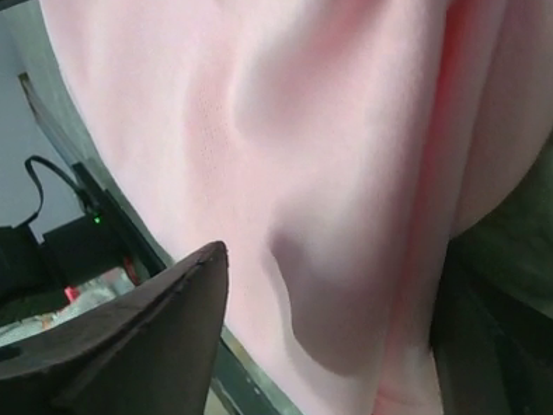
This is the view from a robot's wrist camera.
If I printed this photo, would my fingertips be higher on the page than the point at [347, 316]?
Yes
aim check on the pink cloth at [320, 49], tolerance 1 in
No
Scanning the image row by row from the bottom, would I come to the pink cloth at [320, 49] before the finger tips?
No
